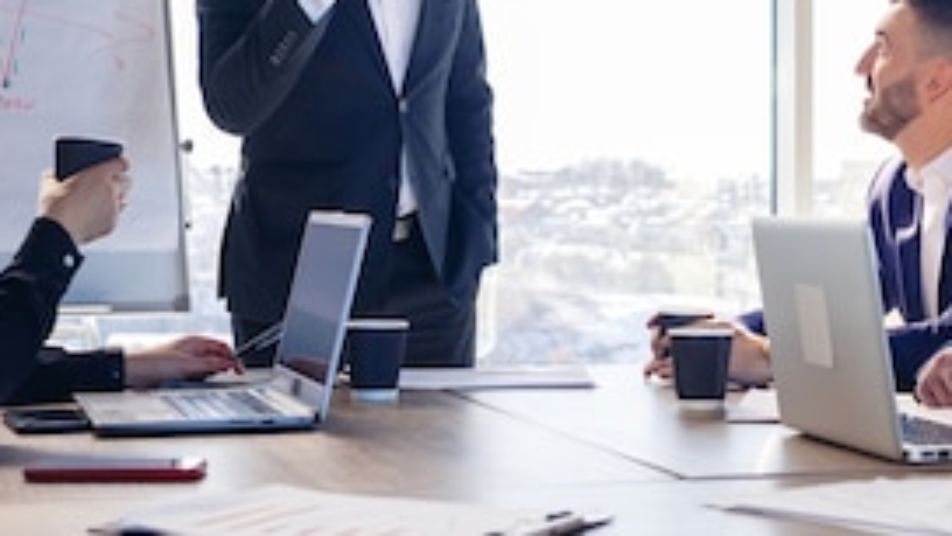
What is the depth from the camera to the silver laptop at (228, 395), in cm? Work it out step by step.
Edge pixels: (99, 436), (370, 219)
True size across the line of sight: about 41.3 cm
Apparent size = sqrt((370 - 99)^2 + (436 - 219)^2) = 347 px
Focal length: about 2030 px
Distance = focal length * true size / apparent size = 2030 * 41.3 / 347 = 241.6 cm
